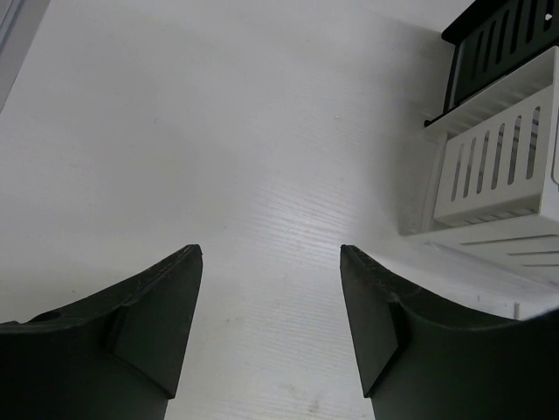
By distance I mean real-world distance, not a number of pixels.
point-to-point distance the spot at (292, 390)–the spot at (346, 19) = 0.330 metres.
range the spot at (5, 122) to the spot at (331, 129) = 0.250 metres.
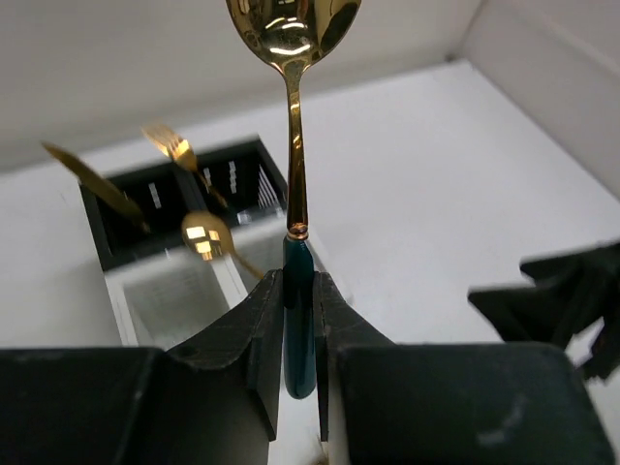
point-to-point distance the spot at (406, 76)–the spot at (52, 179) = 0.637 metres.
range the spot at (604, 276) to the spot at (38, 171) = 0.619 metres.
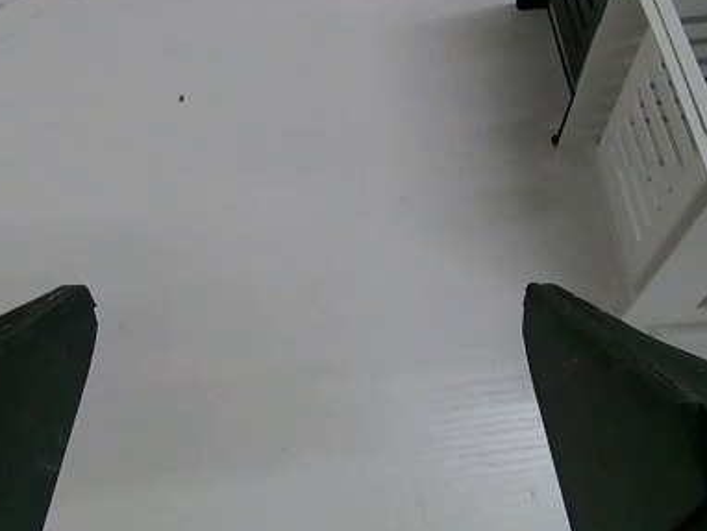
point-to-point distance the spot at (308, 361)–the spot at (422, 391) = 0.054 metres.
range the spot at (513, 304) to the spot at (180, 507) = 0.177 metres.
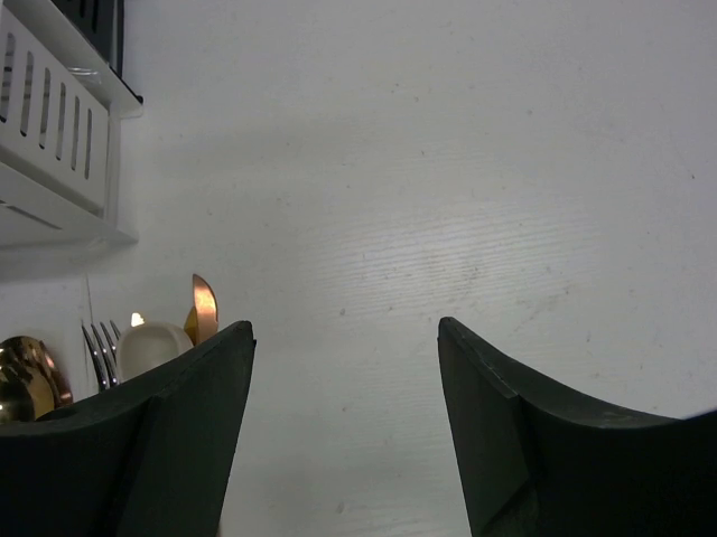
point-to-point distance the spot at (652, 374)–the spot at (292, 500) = 0.248 metres.
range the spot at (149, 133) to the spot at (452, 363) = 0.306 metres.
